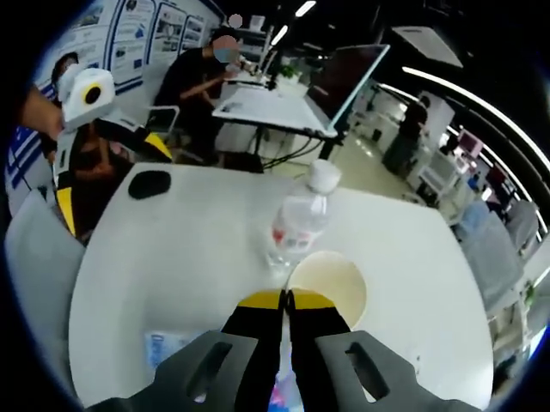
### How many inches is the bottle from the camera along each axis? The axes are x right, y down, z forward; give signed x, y, z.
(0.8, 0.3, 7.5)

### Could you estimate the x, y, z coordinates of the paper cup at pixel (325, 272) relative to the camera? I'd like them in inches, and the axes are x right, y down, z forward.
(1.3, 2.0, 5.4)

